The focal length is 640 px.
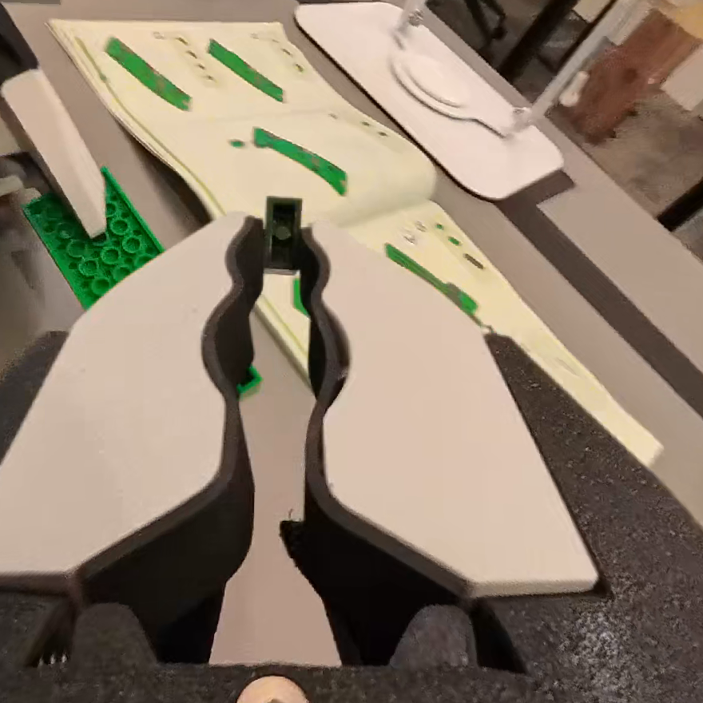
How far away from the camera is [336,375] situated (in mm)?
90

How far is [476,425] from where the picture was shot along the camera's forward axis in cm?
8.4

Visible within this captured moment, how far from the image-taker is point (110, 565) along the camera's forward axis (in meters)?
0.065

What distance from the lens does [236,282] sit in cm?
10.2
